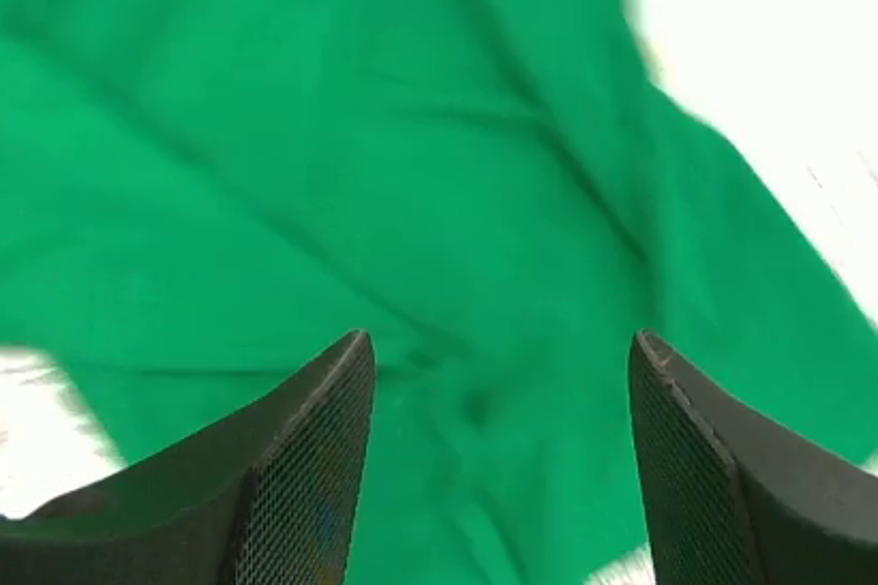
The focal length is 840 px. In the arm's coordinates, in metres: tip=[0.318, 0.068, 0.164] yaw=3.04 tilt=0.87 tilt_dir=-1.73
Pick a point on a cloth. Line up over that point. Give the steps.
Cloth: pixel (232, 56)
Where the gripper would land: (472, 299)
Offset right in the image ≈ -0.082 m
Offset up in the image ≈ 0.082 m
Image right, in the arm's axes = (cos(yaw), sin(yaw)) = (cos(3.04), sin(3.04)) = (-0.995, 0.101)
Image up, in the arm's axes = (-sin(yaw), cos(yaw)) = (-0.101, -0.995)
Move = offset right × image right + offset up × image up = -0.082 × (-0.995, 0.101) + 0.082 × (-0.101, -0.995) = (0.073, -0.090) m
Target = tip + move = (0.318, 0.068) + (0.073, -0.090) = (0.391, -0.022) m
Length of the move = √(0.073² + (-0.090)²) = 0.116 m
Lined up before moving (within 0.02 m)? 0.116 ≥ 0.02, so no
